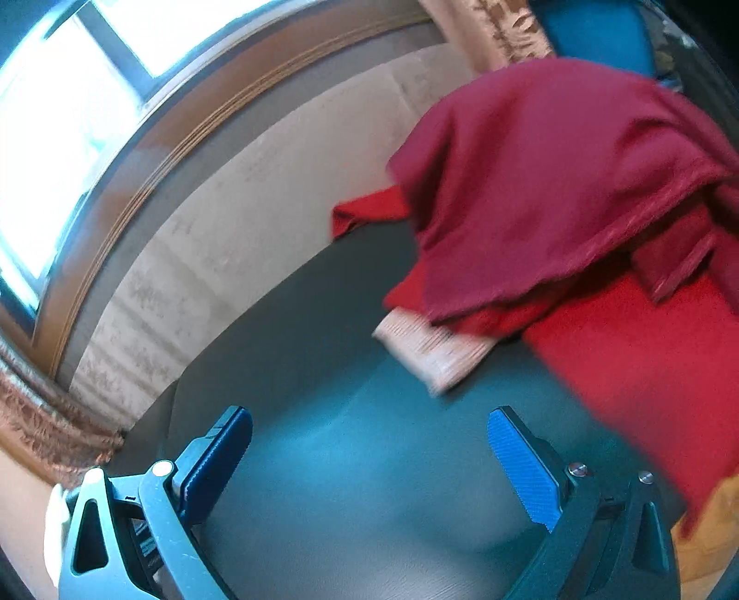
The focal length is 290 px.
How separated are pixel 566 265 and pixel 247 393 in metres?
0.370

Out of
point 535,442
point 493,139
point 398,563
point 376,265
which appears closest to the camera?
point 535,442

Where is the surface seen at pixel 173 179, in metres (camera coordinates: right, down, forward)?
(-0.362, -0.261, 0.385)

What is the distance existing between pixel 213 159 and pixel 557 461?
58.5 cm

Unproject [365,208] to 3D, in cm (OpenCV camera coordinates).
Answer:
(-1.0, -19.2, 46.0)

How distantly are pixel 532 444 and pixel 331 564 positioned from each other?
17.7 cm

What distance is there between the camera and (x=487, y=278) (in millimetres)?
193

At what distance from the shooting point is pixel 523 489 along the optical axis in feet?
0.236

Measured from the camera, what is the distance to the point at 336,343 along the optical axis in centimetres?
30.7

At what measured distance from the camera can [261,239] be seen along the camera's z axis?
50.7 cm

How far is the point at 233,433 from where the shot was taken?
0.299 feet

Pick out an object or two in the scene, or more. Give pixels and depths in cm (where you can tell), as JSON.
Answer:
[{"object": "cushion", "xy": [323, 460], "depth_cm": 21.8}, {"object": "dark red garment", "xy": [545, 174], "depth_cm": 16.0}, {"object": "bright window", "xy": [69, 116]}]

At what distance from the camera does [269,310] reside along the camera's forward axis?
460 mm

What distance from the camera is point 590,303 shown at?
171 millimetres

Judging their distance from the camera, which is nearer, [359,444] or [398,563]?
[398,563]

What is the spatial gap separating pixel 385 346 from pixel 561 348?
154mm

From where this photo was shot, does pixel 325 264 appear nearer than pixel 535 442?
No

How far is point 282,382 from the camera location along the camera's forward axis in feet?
1.032
